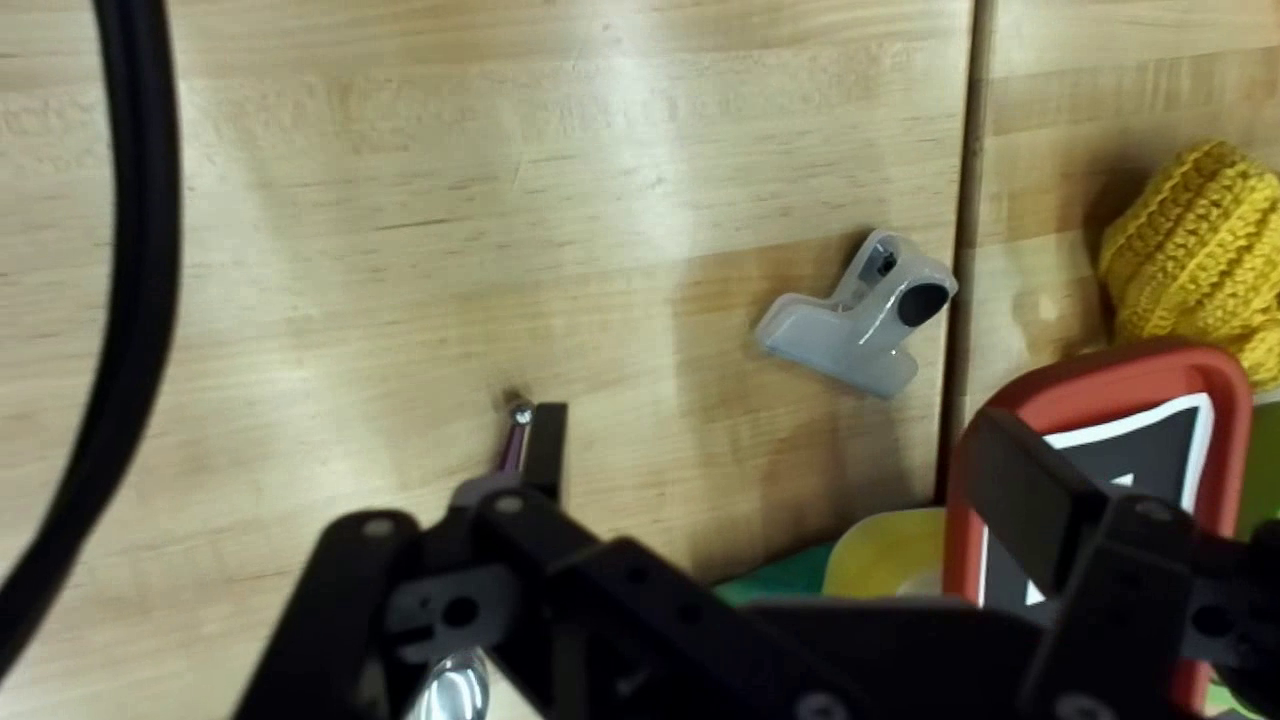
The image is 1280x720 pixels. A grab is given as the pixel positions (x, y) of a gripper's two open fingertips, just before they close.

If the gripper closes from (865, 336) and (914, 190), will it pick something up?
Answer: No

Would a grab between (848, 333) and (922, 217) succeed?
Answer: No

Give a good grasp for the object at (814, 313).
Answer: [[810, 274], [942, 354]]

